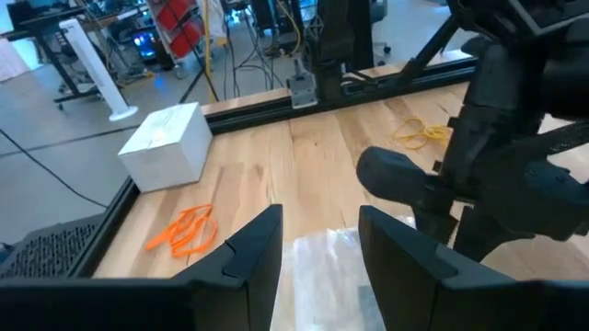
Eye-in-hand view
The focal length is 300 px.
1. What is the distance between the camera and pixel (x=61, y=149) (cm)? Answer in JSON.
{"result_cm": 264.0}
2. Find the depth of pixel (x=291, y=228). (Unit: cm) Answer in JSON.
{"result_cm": 37.0}
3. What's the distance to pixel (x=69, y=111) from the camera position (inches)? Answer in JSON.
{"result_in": 138.5}
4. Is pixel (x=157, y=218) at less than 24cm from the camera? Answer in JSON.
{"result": false}
